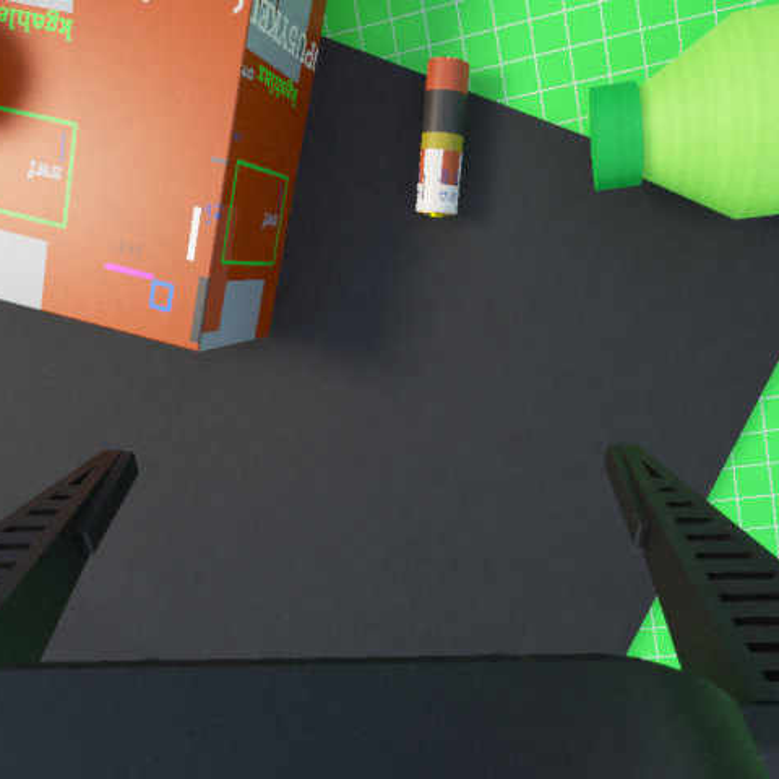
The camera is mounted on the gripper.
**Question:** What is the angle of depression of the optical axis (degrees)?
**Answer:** approx. 73 degrees

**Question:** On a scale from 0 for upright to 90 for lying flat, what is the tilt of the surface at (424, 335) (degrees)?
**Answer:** approx. 90 degrees

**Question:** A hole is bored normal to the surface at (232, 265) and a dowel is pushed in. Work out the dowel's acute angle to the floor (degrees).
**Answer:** approx. 0 degrees

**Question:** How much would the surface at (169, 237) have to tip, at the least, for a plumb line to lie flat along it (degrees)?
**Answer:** approx. 90 degrees

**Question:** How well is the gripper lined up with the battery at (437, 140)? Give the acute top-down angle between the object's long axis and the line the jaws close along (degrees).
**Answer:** approx. 85 degrees

